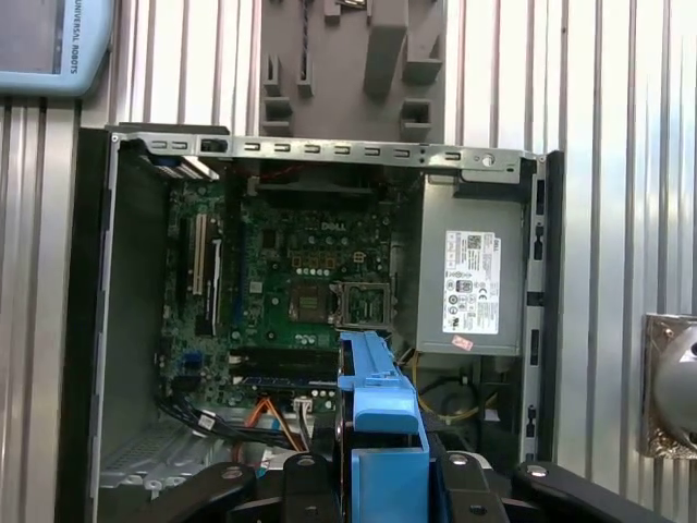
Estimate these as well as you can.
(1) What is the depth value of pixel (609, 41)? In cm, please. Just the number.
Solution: 49.9
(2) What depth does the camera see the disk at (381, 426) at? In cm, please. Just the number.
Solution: 12.5
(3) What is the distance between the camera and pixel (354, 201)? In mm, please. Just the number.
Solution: 415
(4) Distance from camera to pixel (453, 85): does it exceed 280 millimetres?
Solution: yes
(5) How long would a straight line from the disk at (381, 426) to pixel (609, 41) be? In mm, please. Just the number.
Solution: 568
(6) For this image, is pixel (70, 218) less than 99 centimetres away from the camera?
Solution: yes
